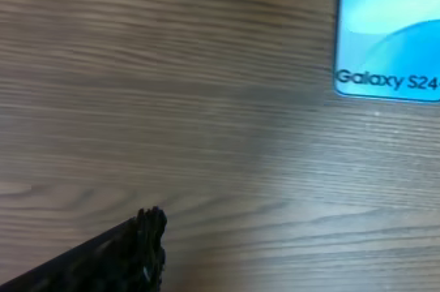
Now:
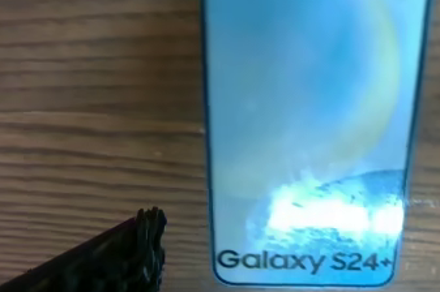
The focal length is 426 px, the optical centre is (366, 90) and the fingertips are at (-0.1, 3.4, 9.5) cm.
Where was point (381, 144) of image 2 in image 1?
out of view
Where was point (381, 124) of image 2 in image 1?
out of view
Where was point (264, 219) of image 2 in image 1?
[368, 49]
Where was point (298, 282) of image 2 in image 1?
[385, 95]
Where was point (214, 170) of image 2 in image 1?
[342, 12]
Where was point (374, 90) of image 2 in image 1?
out of view
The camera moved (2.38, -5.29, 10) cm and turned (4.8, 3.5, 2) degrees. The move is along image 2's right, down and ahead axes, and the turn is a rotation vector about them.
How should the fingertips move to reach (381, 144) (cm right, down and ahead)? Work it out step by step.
Same point in image 1: out of view, so can't triangulate
Estimated depth: about 15.6 cm
Right of the camera = (x - centre x) * depth / focal length = (381 - 366) * 15.6 / 426 = 0.5 cm
Down from the camera = (y - centre y) * depth / focal length = (144 - 90) * 15.6 / 426 = 2.0 cm
From the fingertips = (right, down, depth) - fingertips = (0.5, 2.0, 15.6) - (-0.1, 3.4, 9.5) = (0.6, -1.4, 6.1) cm
Is that point where the fingertips would close? no
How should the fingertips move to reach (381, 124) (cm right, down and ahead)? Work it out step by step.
Same point in image 1: out of view, so can't triangulate
Estimated depth: about 15.3 cm
Right of the camera = (x - centre x) * depth / focal length = (381 - 366) * 15.3 / 426 = 0.5 cm
Down from the camera = (y - centre y) * depth / focal length = (124 - 90) * 15.3 / 426 = 1.2 cm
From the fingertips = (right, down, depth) - fingertips = (0.5, 1.2, 15.3) - (-0.1, 3.4, 9.5) = (0.6, -2.2, 5.8) cm
Is that point where the fingertips would close? no
